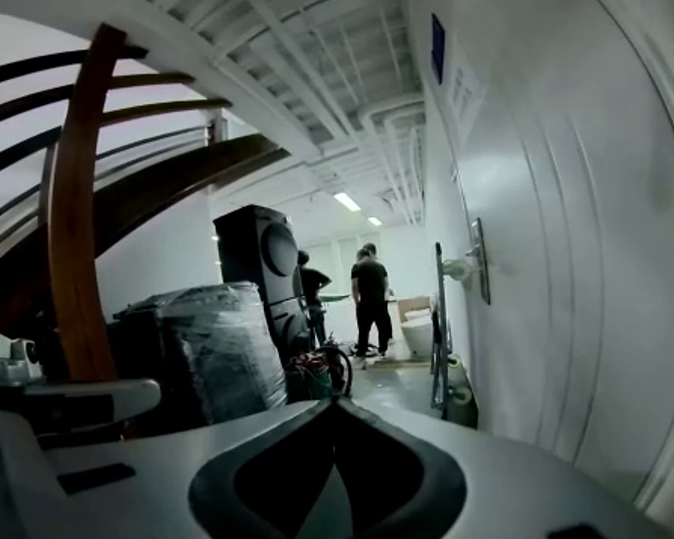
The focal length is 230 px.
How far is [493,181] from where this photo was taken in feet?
1.853

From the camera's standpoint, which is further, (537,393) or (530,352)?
(530,352)

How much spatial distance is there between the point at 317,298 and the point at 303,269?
0.435 metres

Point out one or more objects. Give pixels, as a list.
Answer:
- handle (477, 263)

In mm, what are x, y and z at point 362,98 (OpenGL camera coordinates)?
(197, 1317, -1553)

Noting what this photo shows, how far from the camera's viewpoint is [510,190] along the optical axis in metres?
0.475

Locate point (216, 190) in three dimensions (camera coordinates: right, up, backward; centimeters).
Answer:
(-157.5, 105.1, -274.3)

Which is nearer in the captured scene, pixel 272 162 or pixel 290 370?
pixel 290 370

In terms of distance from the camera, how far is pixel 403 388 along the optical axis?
1.734 m

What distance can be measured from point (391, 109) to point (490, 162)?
58.48 inches

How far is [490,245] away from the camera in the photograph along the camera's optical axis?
69.6cm

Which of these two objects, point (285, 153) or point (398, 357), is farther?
point (398, 357)

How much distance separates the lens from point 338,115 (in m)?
1.684

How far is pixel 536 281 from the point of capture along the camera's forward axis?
0.412 metres

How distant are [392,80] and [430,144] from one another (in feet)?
2.029

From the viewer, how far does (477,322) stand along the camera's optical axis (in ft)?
3.683

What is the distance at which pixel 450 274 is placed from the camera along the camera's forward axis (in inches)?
46.81

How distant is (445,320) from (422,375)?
1.115 metres
